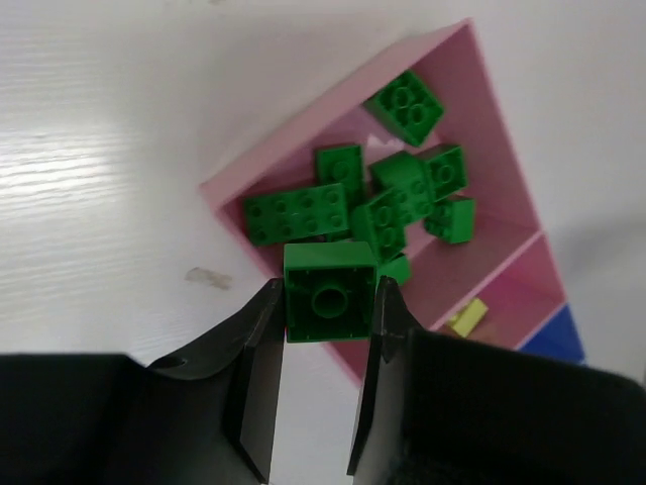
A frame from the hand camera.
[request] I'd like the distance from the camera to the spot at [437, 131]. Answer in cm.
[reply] approx. 28.7 cm
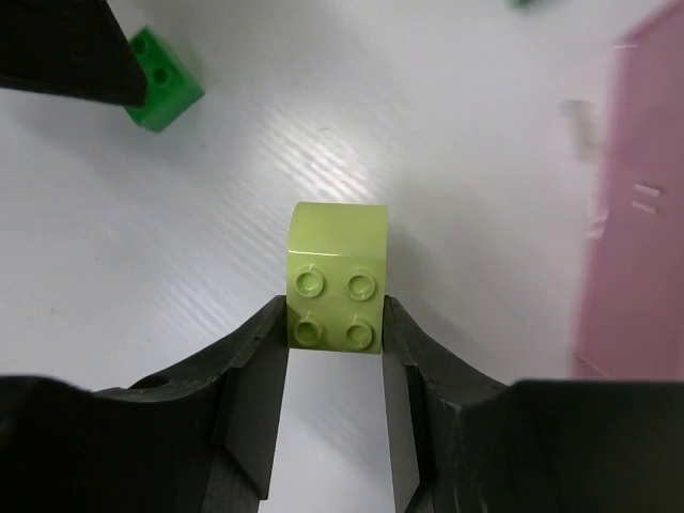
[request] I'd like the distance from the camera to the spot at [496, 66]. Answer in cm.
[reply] approx. 19.5 cm
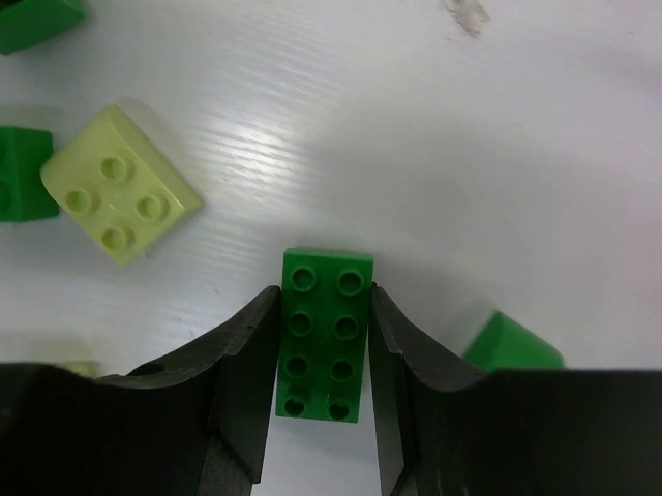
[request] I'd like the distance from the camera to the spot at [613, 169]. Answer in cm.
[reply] approx. 15.3 cm
